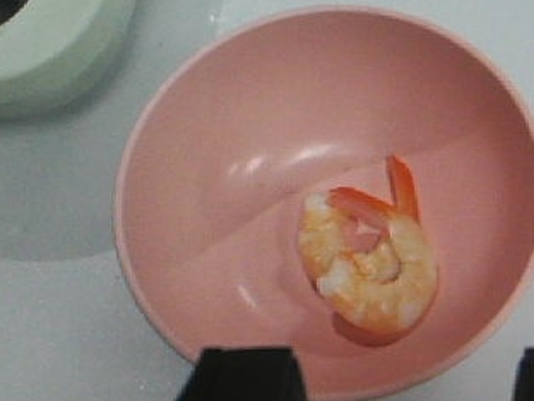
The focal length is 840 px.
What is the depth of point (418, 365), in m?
0.253
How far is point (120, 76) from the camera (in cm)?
35.3
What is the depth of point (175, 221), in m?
0.287
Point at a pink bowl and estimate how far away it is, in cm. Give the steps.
Pixel: (190, 161)
Opposite edges: (135, 132), (533, 268)
Apparent size = sqrt((533 - 135)^2 + (268 - 132)^2) = 421 px
True size: about 13.4 cm
Depth = focal length * true size / apparent size = 840 * 13.4 / 421 = 26.7 cm
